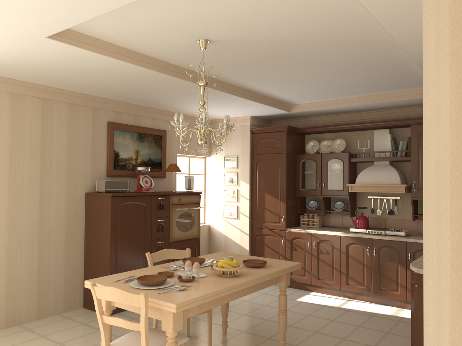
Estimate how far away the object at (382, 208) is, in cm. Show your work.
Edges: (386, 199), (387, 213)
Actual size ~ 19.0 cm
Apparent size = sqrt((387 - 386)**2 + (213 - 199)**2) = 14 px
Focal length ~ 400 px
Depth = focal length * actual size / apparent size = 400 * 19.0 / 14 = 542.9 cm
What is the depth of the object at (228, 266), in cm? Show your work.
Edges: (217, 261), (236, 268)
Actual size ~ 15.1 cm
Apparent size = sqrt((236 - 217)**2 + (268 - 261)**2) = 20 px
Depth = focal length * actual size / apparent size = 400 * 15.1 / 20 = 302.0 cm
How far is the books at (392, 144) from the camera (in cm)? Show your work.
Edges: (391, 134), (392, 156)
Actual size ~ 30.1 cm
Apparent size = sqrt((392 - 391)**2 + (156 - 134)**2) = 22 px
Depth = focal length * actual size / apparent size = 400 * 30.1 / 22 = 547.3 cm
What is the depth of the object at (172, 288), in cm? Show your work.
Edges: (158, 290), (189, 285)
Actual size ~ 20.8 cm
Apparent size = sqrt((189 - 158)**2 + (290 - 285)**2) = 31 px
Depth = focal length * actual size / apparent size = 400 * 20.8 / 31 = 268.4 cm
